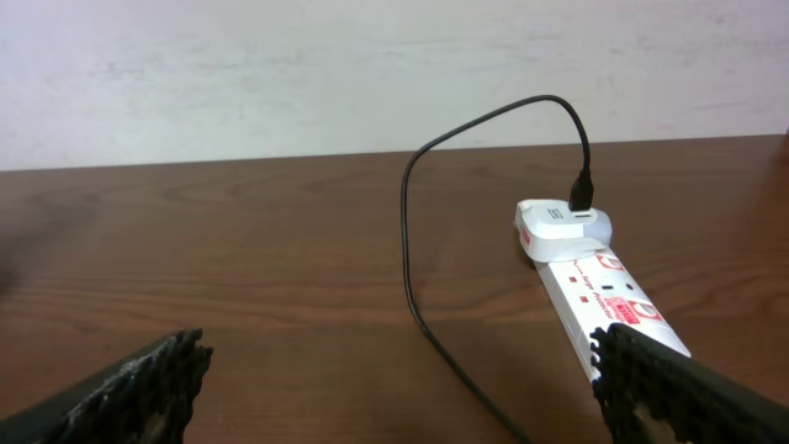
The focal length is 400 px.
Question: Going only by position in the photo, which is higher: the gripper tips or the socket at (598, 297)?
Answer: The socket at (598, 297).

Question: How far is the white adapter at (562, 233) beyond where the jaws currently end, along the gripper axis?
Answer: ~22.3 cm.

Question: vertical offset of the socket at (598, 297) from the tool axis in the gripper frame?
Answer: Down 10.6 cm.

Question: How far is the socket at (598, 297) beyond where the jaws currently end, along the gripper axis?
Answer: ~17.7 cm.

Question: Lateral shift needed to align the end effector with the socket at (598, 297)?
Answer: Right 15.5 cm.

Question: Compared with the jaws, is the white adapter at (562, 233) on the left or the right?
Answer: Right.

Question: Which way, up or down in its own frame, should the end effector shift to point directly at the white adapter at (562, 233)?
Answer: Down.

